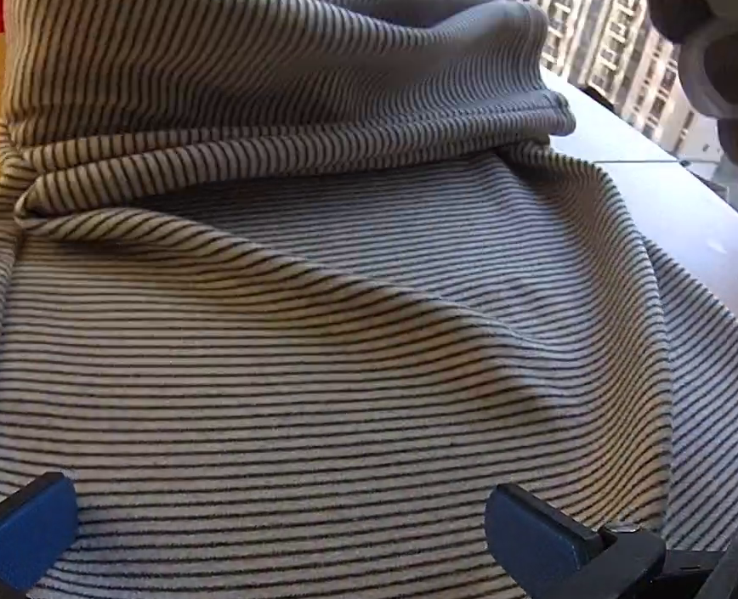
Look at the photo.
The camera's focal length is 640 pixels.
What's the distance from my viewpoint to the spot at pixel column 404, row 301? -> 7.8 in
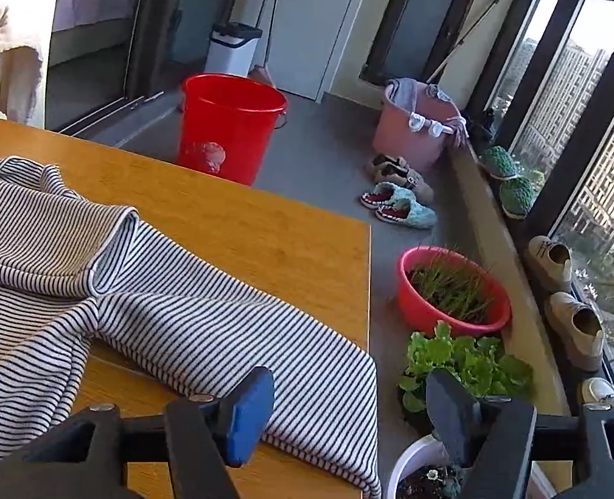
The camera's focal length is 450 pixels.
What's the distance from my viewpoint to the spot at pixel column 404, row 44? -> 92.5 in
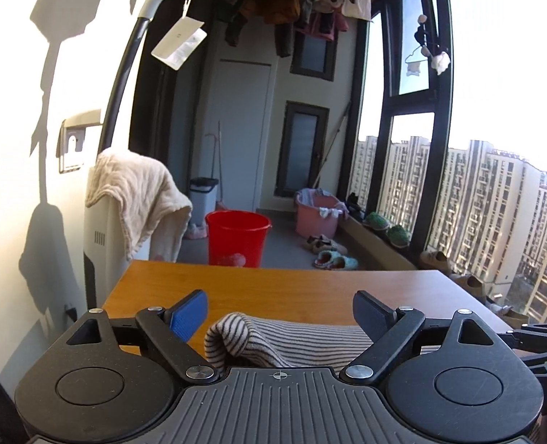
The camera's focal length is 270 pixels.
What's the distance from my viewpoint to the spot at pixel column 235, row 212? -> 58.0 in
